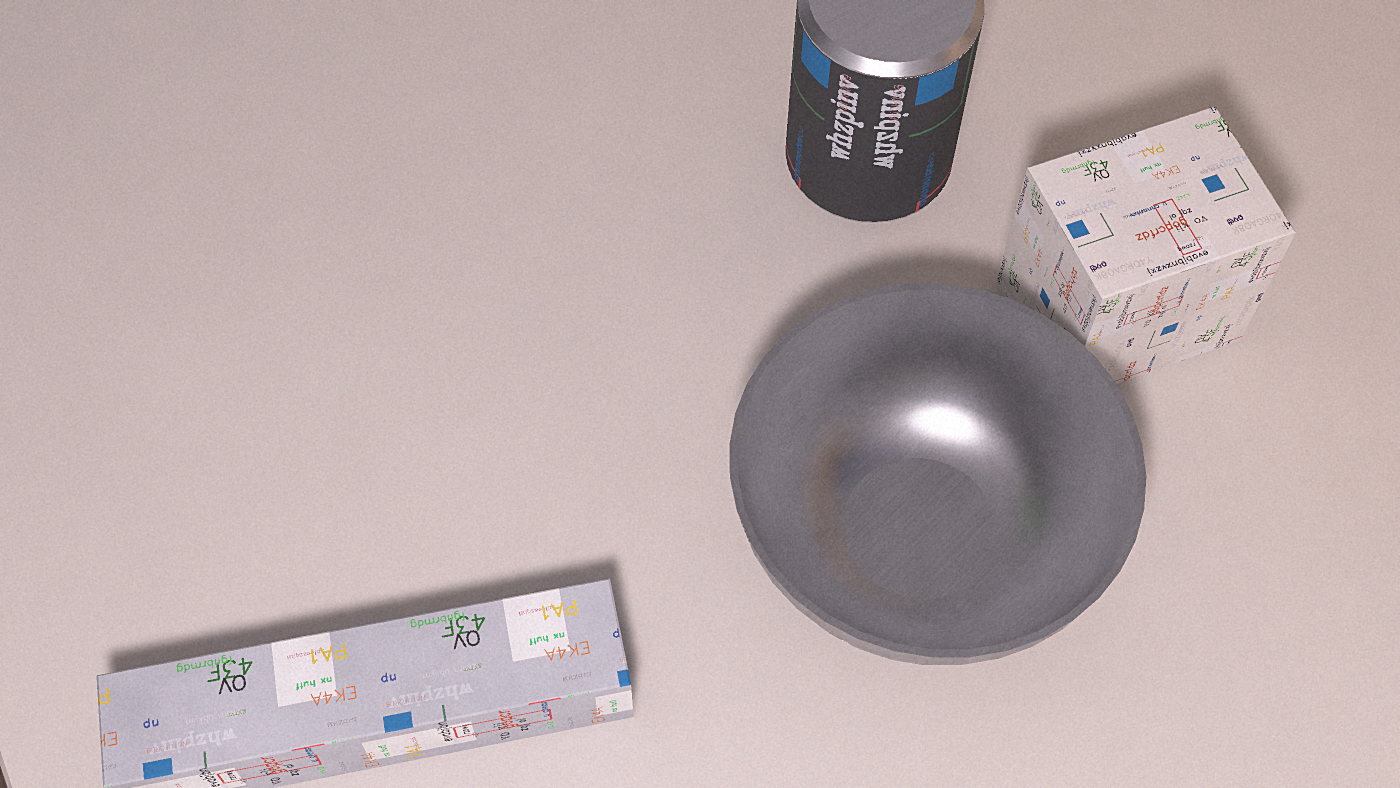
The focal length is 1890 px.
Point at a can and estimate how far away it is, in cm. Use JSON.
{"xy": [878, 102], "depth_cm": 74.6}
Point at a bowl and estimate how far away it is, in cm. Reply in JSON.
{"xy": [936, 473], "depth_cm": 76.4}
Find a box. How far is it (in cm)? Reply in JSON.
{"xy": [368, 694], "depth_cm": 68.4}
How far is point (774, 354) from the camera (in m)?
0.721
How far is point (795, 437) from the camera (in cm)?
75.1
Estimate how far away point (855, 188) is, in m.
0.800
